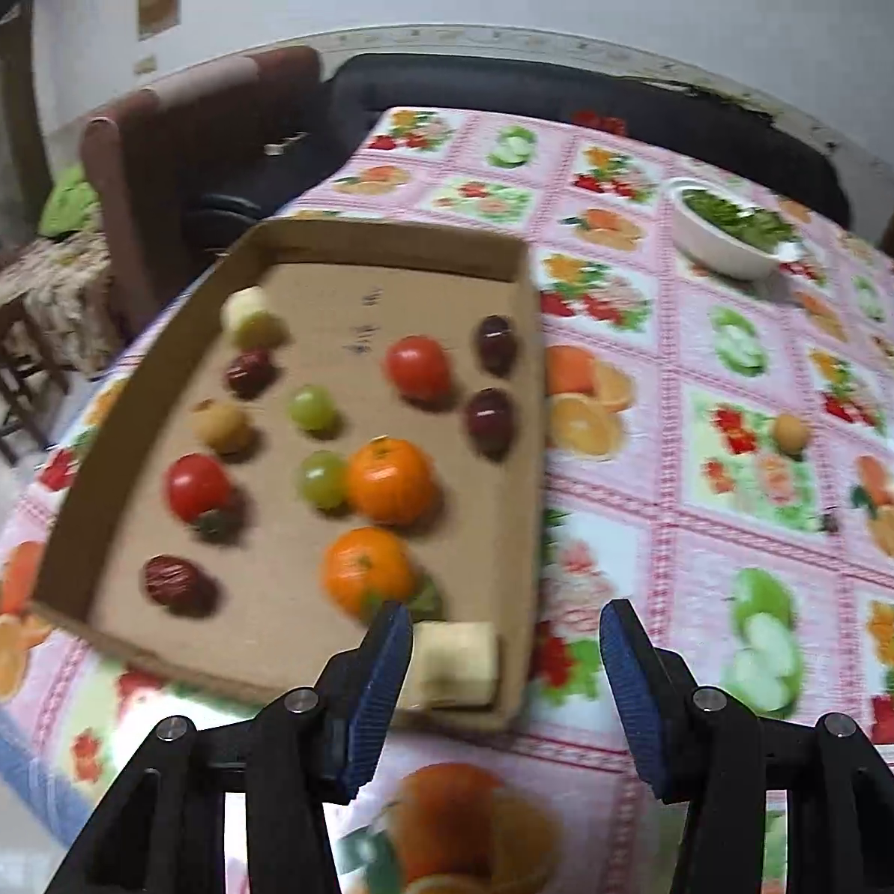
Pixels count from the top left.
If the tomato @ <417, 363> slid into the small tan round fruit @ <221, 424>, which way would the small tan round fruit @ <221, 424> get knocked from the camera's view, right or left? -> left
Suppose the small tan round fruit @ <221, 424> and the tomato @ <417, 363> swapped spots. In the image, which side of the small tan round fruit @ <221, 424> would the tomato @ <417, 363> then be on: right or left? -> left
